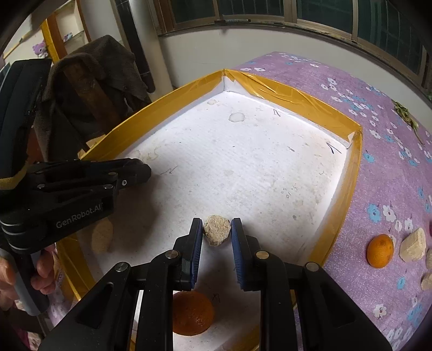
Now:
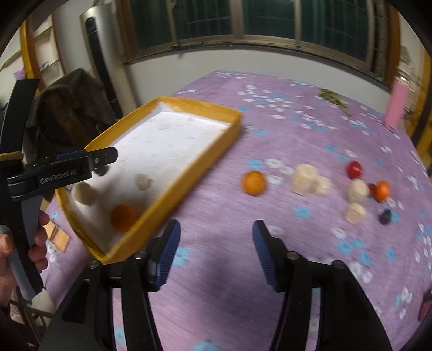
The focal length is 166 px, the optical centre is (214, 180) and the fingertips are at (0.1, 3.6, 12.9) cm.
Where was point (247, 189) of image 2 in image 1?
[376, 262]
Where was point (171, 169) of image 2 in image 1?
[269, 210]
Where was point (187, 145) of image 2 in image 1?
[286, 161]
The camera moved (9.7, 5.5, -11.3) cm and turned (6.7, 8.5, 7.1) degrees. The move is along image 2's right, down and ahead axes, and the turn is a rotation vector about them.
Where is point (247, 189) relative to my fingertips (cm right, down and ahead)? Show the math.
Match in image 1: (376, 262)
Lens distortion: too large to triangulate
Depth ≈ 20.3 cm
Right of the camera = (x - centre x) × depth / focal length = (247 - 214) × 20.3 / 166 = 4.0 cm
Down from the camera = (y - centre y) × depth / focal length = (189 - 180) × 20.3 / 166 = 1.1 cm
Offset = (right, down, depth) - fingertips = (4.0, 1.1, 20.3) - (0.1, 3.6, 12.9) = (3.9, -2.5, 7.4) cm
If I closed now, would that point be between the fingertips? no
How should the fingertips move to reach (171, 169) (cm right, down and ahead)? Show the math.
Match in image 1: (269, 210)
Lens distortion: small
With the camera's turn undone = (269, 210) rotated by (-6.7, -8.5, -7.1) degrees = (248, 223)
Parallax in x = 248 - 171 = 77 px
Pixels from centre = 248 - 214 = 34 px
Depth = (focal length × move right - pixels from centre × move ahead) / parallax = (166 × 9.7 - 34 × (-11.3)) / 77 = (1610.2 - (-384.2)) / 77 = 1994.4 / 77 = 25.9 cm
Right of the camera = (x - centre x) × depth / focal length = (171 - 214) × 25.9 / 166 = -6.7 cm
Down from the camera = (y - centre y) × depth / focal length = (169 - 180) × 25.9 / 166 = -1.7 cm
Offset = (right, down, depth) - fingertips = (-6.7, -1.7, 25.9) - (0.1, 3.6, 12.9) = (-6.8, -5.3, 13.0) cm
If I closed now, would that point be between the fingertips? no
